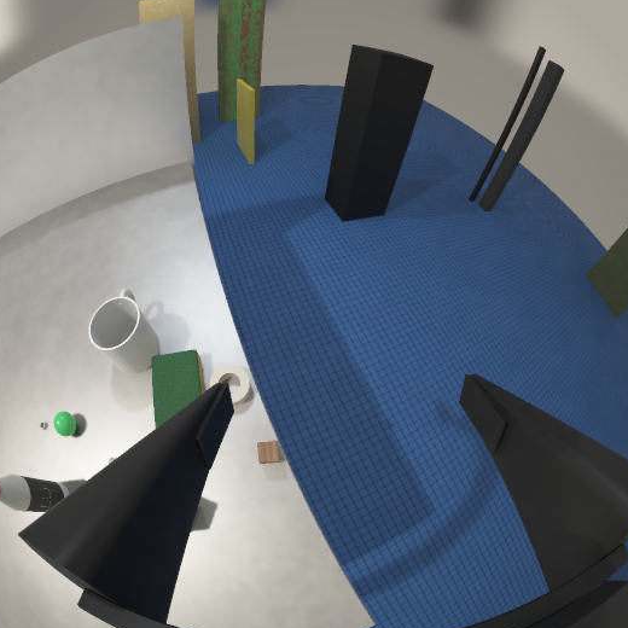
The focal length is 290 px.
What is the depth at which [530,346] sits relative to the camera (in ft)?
4.09

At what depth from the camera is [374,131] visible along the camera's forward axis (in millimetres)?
1110

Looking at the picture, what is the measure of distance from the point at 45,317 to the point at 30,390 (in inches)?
6.27

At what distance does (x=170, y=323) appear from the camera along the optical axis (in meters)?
0.44

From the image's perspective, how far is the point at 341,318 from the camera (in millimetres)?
1210

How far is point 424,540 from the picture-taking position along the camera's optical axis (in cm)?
73.8

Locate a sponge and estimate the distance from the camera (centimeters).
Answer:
(175,383), 36.0 centimeters

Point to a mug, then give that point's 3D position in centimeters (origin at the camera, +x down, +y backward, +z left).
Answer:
[117, 327], at (2.3, -39.5, 32.3)

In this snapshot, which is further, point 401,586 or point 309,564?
point 401,586

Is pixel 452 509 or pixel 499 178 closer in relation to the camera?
pixel 452 509

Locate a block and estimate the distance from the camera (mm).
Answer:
(268, 452), 324 mm

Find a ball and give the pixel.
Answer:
(64,423)

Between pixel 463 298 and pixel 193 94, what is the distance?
2.39 m

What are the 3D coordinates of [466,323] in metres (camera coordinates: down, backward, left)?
(0.045, -1.275, -0.753)

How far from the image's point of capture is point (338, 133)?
127.8 centimetres

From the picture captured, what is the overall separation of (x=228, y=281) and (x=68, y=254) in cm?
78.1

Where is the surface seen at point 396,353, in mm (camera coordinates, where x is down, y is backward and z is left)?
(163, -1146, -343)

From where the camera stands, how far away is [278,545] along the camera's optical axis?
283 millimetres

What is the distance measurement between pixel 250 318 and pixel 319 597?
40.13 inches

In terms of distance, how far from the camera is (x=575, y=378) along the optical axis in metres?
1.16

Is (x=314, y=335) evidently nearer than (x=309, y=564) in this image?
No
